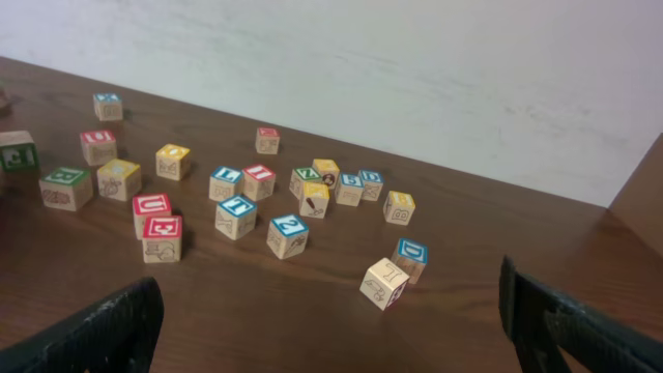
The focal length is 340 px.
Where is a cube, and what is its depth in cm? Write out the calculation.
Position in the image: (385, 279)
Edge pixels: (369, 299), (397, 267)
Size in the image = √((397 − 369)² + (299 − 267)²) = 43 px
True size ≈ 4.0 cm
Depth = focal length × true size ÷ size in the image = 340 × 4.0 ÷ 43 = 31.6 cm
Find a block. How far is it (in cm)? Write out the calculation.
Position in the image: (67, 192)
Edge pixels: (66, 168), (66, 209)
Size in the image = 209 − 168 = 41 px
True size ≈ 4.0 cm
Depth = focal length × true size ÷ size in the image = 340 × 4.0 ÷ 41 = 33.2 cm
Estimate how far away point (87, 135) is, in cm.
38.8
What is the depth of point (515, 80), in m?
0.558
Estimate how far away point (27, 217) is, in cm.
30.9
